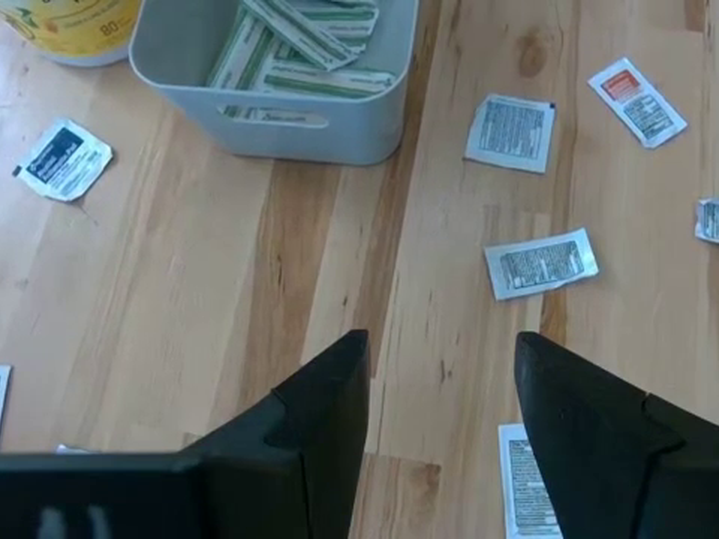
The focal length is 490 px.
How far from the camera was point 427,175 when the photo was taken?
0.300m

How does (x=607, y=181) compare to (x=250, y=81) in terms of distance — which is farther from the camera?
(x=250, y=81)

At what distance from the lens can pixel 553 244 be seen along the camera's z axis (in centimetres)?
27.9

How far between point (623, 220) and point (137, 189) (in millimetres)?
303

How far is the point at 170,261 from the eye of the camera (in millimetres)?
307

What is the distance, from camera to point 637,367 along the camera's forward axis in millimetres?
256

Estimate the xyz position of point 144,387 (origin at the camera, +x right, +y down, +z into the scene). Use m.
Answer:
(-0.122, 0.068, 0.289)

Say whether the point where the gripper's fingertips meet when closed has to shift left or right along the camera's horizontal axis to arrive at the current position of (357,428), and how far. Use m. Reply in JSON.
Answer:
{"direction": "left", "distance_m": 0.021}

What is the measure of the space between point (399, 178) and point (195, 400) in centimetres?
17.7

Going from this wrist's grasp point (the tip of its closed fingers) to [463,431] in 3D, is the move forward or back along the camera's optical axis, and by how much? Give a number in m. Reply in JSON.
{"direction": "forward", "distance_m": 0.152}

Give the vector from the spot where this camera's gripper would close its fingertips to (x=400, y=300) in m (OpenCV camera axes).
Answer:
(0.004, -0.002, 0.175)

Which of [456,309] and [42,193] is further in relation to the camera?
[42,193]

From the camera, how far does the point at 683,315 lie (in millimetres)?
259

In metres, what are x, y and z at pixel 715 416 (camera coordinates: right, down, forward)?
(0.194, 0.080, 0.244)

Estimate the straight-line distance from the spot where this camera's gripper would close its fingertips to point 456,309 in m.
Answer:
0.173

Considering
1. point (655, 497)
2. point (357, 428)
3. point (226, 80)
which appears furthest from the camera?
point (226, 80)

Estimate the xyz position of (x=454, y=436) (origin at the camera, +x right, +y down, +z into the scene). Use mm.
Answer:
(52, 91, 260)

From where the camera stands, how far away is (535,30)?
1.036ft

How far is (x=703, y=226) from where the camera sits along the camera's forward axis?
0.884 feet

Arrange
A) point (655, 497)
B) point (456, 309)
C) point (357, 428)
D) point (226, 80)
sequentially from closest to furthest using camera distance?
point (655, 497) < point (357, 428) < point (456, 309) < point (226, 80)

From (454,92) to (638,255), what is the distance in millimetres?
154

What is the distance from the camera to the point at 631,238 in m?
0.274

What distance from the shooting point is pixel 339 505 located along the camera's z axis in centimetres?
7.9

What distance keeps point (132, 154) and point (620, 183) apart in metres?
0.311

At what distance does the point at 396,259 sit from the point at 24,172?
9.83 inches
